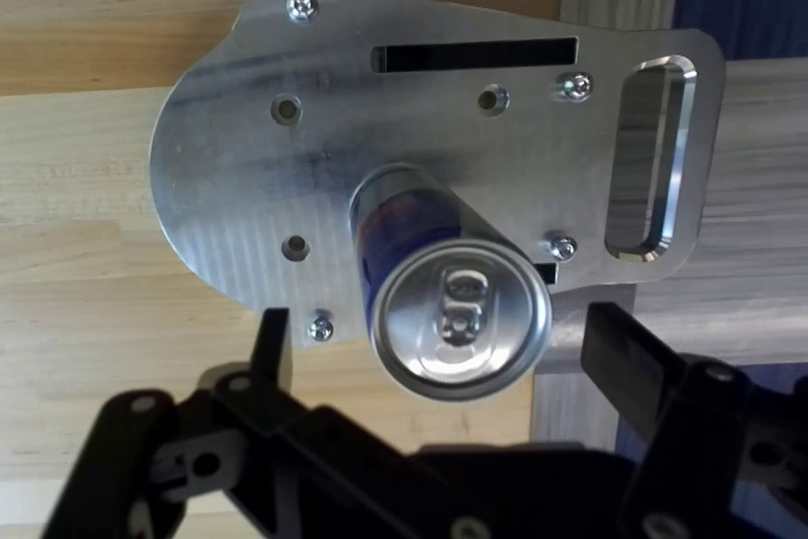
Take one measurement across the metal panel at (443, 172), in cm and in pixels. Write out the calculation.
True span ≈ 27.9 cm
Opposite edges: (151, 172), (706, 172)
Apparent span = 706 - 151 = 555 px
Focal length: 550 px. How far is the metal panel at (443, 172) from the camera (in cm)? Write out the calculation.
Depth = focal length × true span / apparent span = 550 × 27.9 / 555 = 27.6 cm
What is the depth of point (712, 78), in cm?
26.3
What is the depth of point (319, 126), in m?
0.27
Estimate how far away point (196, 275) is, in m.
0.30
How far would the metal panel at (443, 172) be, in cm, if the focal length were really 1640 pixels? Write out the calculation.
Depth = focal length × true span / apparent span = 1640 × 27.9 / 555 = 82.4 cm
